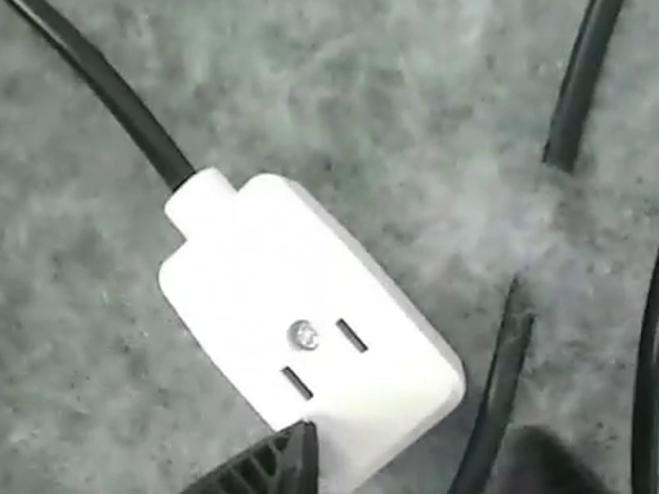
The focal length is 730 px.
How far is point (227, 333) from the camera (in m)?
0.122
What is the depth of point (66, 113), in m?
0.138
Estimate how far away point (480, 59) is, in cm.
13.2
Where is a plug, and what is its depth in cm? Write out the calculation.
Position in the image: (281, 297)
Edge pixels: (183, 185), (410, 444)
Span in pixels = √((410 - 183)² + (444 - 185)²) = 344 px
True span ≈ 5.8 cm
Distance from the camera = focal length · true span / span in pixels = 730 · 5.8 / 344 = 12.3 cm
